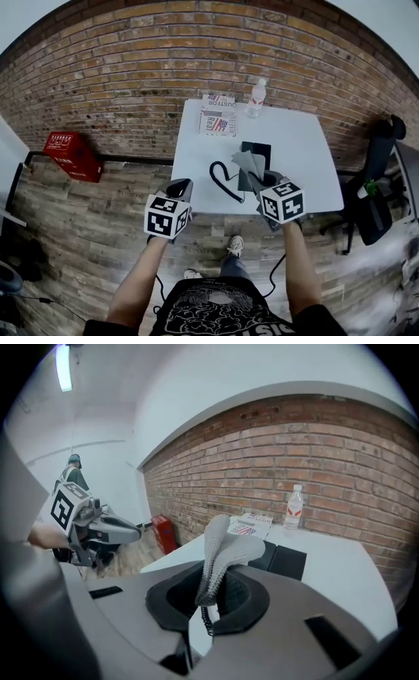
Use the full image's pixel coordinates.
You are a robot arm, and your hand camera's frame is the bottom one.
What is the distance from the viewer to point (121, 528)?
0.508 ft

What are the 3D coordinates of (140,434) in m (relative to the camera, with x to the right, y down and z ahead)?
(-1.206, -1.340, 1.256)

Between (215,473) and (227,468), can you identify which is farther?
(215,473)

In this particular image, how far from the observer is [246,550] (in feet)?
0.31

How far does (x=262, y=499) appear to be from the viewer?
529 millimetres

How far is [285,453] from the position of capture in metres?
0.38

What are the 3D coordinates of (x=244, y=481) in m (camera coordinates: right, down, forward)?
(0.212, -0.179, 0.568)

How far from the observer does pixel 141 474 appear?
2.00 metres

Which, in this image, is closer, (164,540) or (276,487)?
(276,487)

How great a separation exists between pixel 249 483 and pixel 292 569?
0.50 m

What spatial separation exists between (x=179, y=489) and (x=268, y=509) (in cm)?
91.5

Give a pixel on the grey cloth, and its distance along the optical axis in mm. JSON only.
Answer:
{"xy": [222, 548], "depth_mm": 99}

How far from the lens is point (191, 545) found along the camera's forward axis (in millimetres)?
393

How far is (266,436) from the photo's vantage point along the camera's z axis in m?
0.41

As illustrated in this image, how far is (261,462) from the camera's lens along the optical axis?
47.6 centimetres

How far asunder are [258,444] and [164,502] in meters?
1.46

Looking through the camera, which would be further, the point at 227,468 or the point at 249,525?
the point at 227,468

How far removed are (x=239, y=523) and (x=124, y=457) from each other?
8.895 ft
